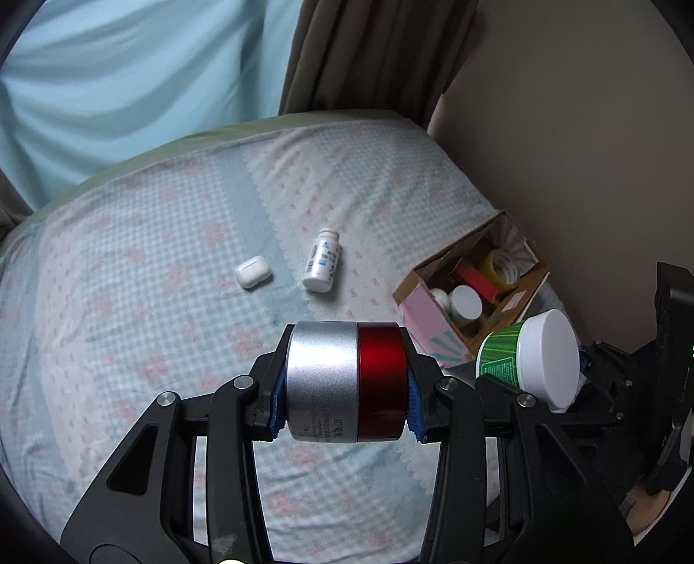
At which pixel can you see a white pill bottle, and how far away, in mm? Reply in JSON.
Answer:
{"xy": [322, 266], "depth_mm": 424}

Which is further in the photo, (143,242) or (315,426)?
(143,242)

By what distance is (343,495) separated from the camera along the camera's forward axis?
0.283 metres

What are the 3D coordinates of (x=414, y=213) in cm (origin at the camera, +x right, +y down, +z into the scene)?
(15.0, -11.8, 57.9)

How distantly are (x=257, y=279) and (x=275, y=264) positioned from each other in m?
0.045

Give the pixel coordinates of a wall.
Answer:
(586, 130)

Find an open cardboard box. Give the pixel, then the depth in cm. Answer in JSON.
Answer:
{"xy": [417, 284], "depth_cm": 39.0}

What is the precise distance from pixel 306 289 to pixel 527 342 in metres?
0.363

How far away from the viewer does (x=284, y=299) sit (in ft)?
1.407

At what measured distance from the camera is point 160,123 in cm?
64.0

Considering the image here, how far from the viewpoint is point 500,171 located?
770mm

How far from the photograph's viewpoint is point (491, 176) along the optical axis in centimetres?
81.2

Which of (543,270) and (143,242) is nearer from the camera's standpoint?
(143,242)

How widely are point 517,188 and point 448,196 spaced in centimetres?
33.5

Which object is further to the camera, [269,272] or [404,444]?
[269,272]

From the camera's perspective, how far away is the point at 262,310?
411 millimetres

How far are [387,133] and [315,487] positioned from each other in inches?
33.60

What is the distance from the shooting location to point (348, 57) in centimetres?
62.2

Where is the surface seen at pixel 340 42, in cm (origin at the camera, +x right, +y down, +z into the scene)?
(-1.9, -63.7, 56.4)

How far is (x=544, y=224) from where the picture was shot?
691 millimetres
